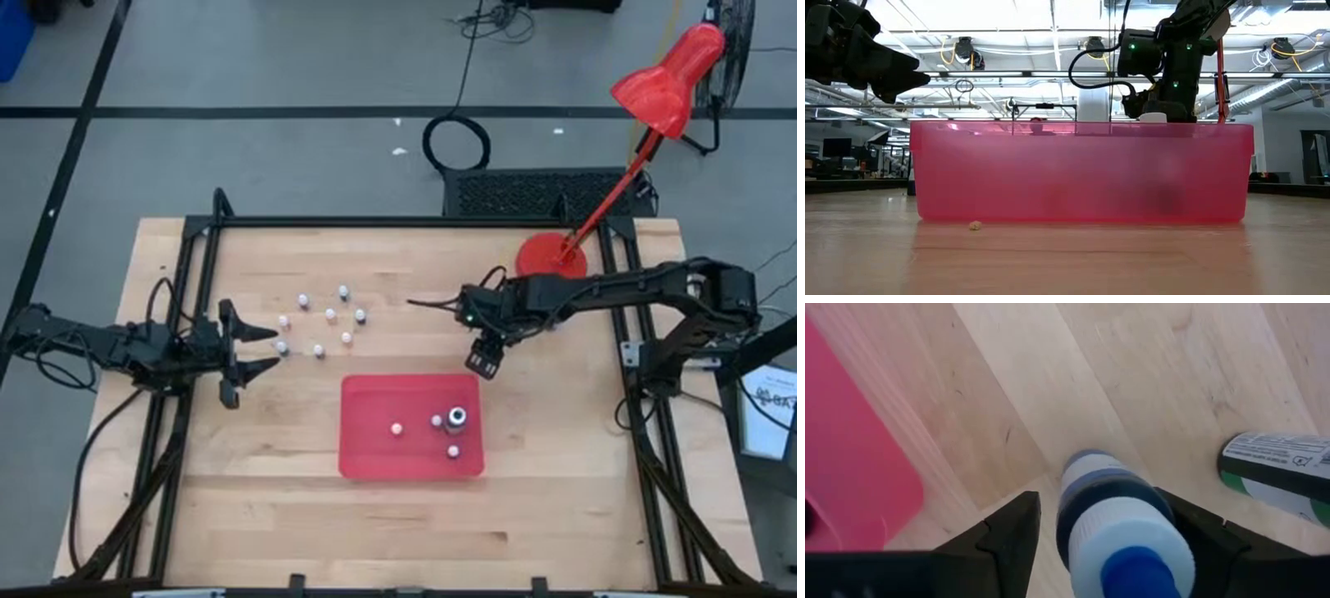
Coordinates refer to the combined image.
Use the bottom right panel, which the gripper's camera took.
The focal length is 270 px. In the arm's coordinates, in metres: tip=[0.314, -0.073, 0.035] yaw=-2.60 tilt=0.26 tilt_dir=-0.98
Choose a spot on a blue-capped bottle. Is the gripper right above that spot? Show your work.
Blue-capped bottle: pixel (1121, 532)
Spot straight below the gripper: (1094, 496)
Offset right in the picture ≈ 0.001 m
Offset up in the picture ≈ 0.007 m (as if seen from straight overhead; perspective puts the point's pixel below the landing spot)
Picture right, in the arm's axes = (cos(yaw), sin(yaw)) = (cos(-2.60), sin(-2.60)) = (-0.857, -0.516)
Picture up, in the arm's axes = (-sin(yaw), cos(yaw)) = (0.516, -0.857)
Move = offset right × picture right + offset up × picture up = 0.001 × (-0.857, -0.516) + 0.007 × (0.516, -0.857) = (0.003, -0.007) m
Target = tip + move = (0.314, -0.073) + (0.003, -0.007) = (0.317, -0.080) m
Length of the move = √(0.003² + (-0.007)²) = 0.008 m
Lined up (within 0.02 m)? 0.008 < 0.02, so yes
